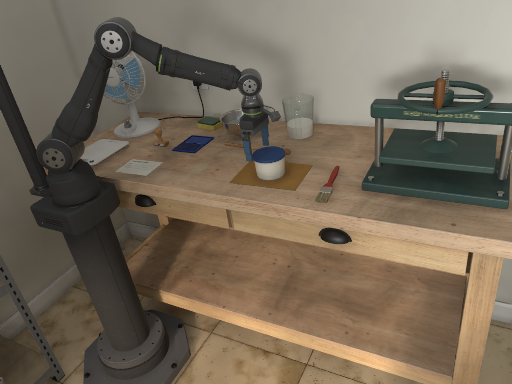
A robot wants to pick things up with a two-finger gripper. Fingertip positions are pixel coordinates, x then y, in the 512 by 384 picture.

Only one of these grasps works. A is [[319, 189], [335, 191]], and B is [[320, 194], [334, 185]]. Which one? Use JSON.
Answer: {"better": "A", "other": "finger_hits_object"}

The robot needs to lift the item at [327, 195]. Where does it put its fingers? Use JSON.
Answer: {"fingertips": [[318, 187], [337, 188]]}

